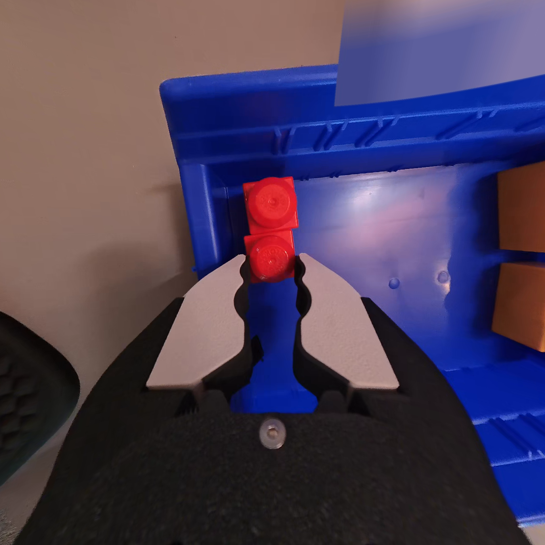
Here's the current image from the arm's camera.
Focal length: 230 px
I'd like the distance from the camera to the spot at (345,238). ~0.186m
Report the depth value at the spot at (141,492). ~0.041m
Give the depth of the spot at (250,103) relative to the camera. ~0.082m
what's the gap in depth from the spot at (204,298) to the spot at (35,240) ~0.081m
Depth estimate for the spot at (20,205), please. ~0.169m
